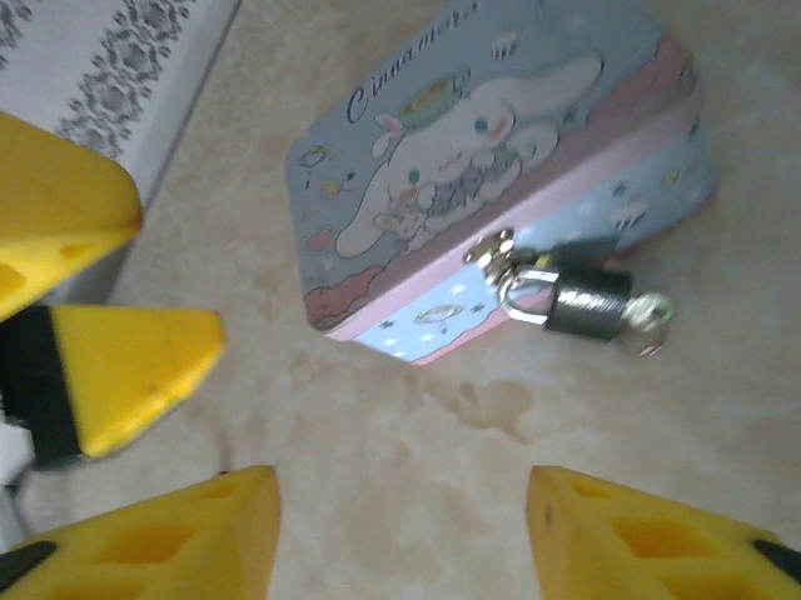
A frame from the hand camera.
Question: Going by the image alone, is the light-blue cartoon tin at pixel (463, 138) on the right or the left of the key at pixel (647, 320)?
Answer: Left

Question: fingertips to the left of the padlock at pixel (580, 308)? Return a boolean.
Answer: True

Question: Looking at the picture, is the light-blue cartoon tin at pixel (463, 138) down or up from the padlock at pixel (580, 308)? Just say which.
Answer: Up

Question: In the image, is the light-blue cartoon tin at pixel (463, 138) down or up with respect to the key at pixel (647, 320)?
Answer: Up

